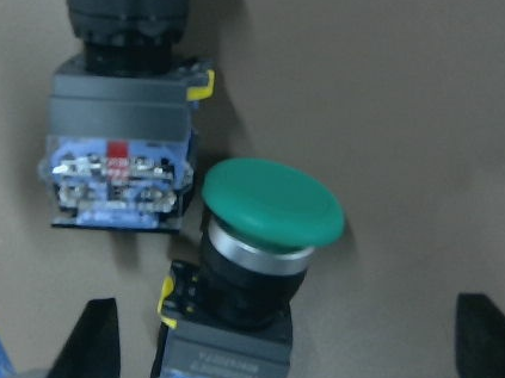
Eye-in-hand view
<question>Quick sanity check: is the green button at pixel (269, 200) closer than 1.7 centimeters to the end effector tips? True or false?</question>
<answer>false</answer>
